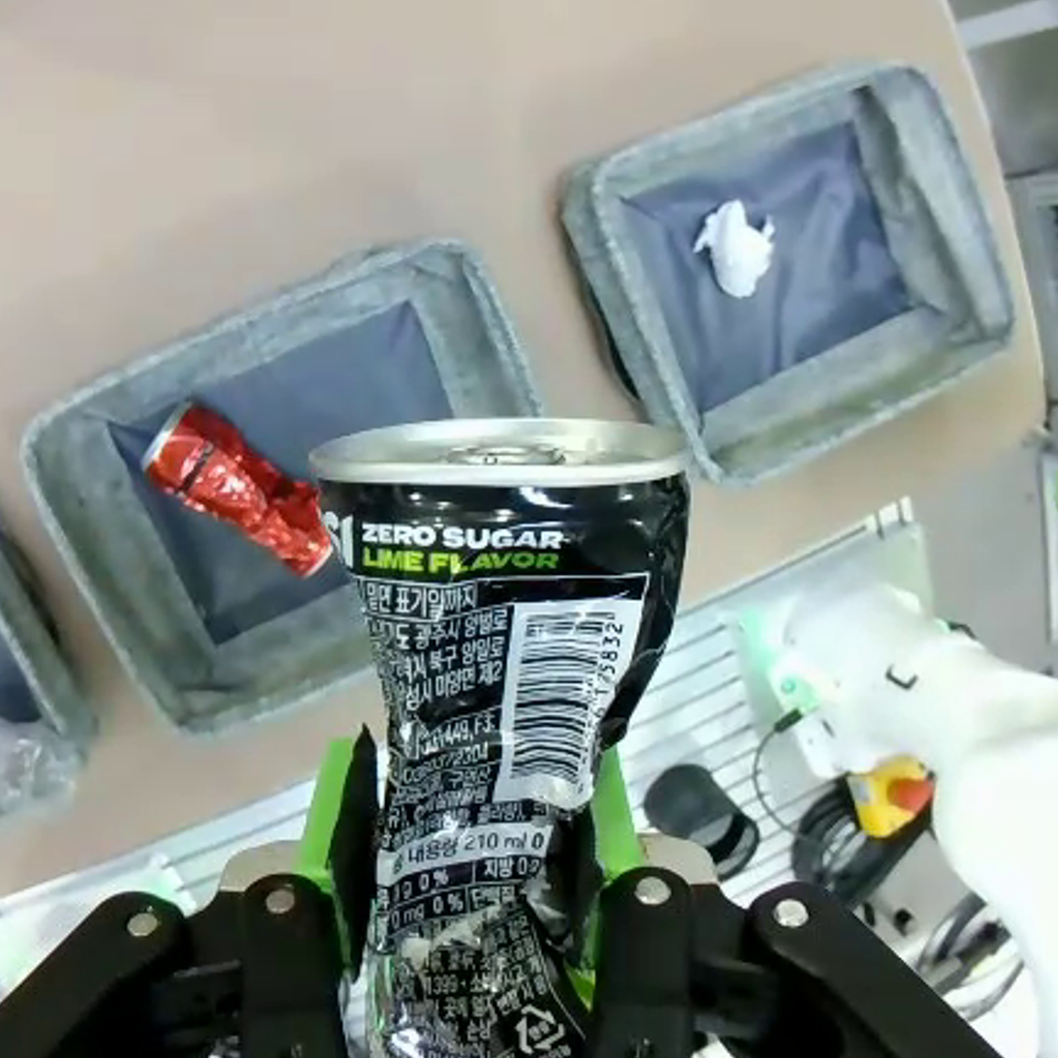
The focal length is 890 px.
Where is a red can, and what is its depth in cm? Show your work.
Location: (199, 459)
Endpoints: (225, 522), (266, 461)
Size in pixels = √((266 - 225)² + (522 - 461)²) = 73 px
Actual size ≈ 4.4 cm
Distance = focal length · actual size / size in pixels = 890 · 4.4 / 73 = 53.6 cm
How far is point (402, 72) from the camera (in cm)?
50.7
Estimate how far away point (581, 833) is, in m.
0.124
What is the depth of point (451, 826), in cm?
12.3
